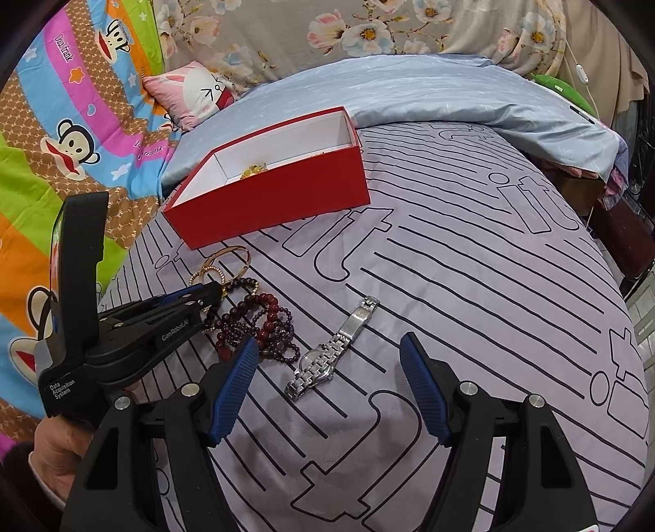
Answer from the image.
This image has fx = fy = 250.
Let me know the depth of the point at (265, 68).
Answer:
34.1 inches
What's the depth to the point at (451, 356)?
Answer:
5.6 inches
How much distance separates the camera from the point at (541, 248)?
Answer:
6.4 inches
From where the camera stands, is the point at (344, 234) or the point at (449, 351) closer?
Answer:
the point at (449, 351)
I need to know which of the point at (379, 372) and the point at (497, 250) is farther from the camera.
Answer:
the point at (497, 250)
Measure how far the point at (379, 372) and the point at (344, 234) are from each other.
Answer:
5.1 inches
